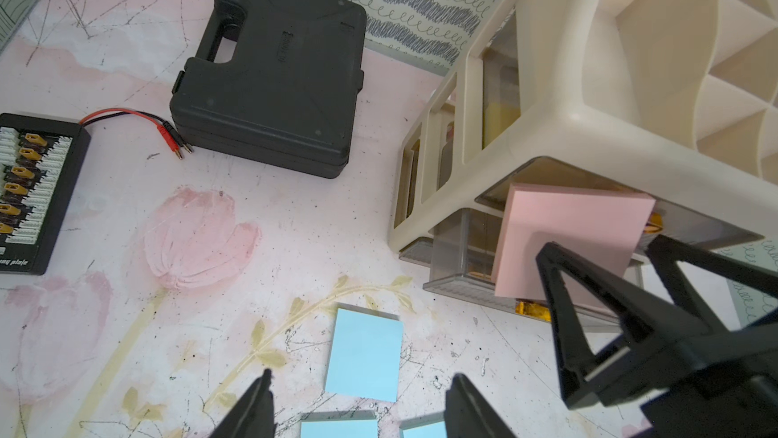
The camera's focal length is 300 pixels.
In the left-right direction, the charging board at pixel (8, 190) is displaced from the claw by 0.320 meters to the left.
The approach depth from the fingertips to the charging board at pixel (8, 190) is about 0.193 meters.
